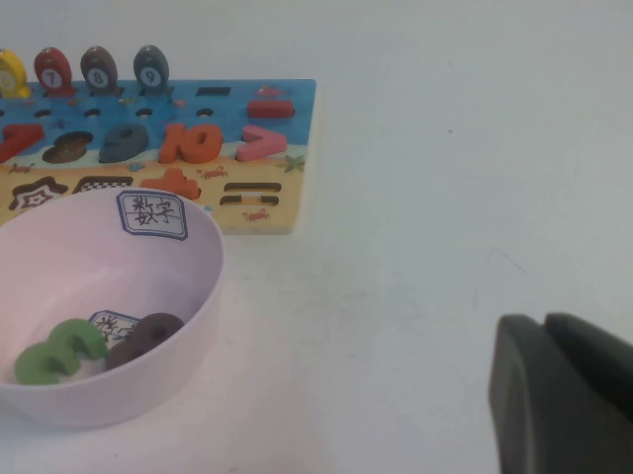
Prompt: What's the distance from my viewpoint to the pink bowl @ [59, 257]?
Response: 0.304 metres.

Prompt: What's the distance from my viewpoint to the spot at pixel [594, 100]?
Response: 0.421 metres.

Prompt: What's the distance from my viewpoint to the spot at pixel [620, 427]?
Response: 0.075 metres.

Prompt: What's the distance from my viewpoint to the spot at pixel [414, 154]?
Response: 0.387 metres.

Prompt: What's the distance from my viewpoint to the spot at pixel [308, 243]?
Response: 0.330 metres.

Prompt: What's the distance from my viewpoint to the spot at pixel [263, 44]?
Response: 0.527 metres.

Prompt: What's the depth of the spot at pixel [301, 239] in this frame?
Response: 0.333 metres.

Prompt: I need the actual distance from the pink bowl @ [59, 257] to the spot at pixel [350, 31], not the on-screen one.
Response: 0.346 metres.

